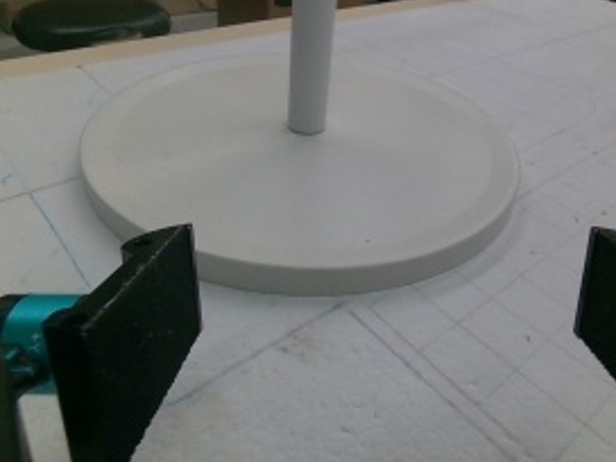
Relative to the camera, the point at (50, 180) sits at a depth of 221 mm.
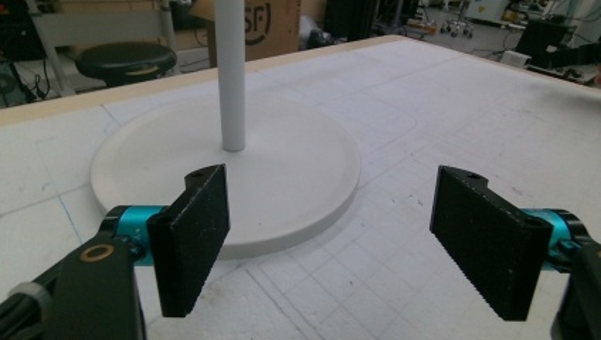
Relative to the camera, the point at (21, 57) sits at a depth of 2028 mm.
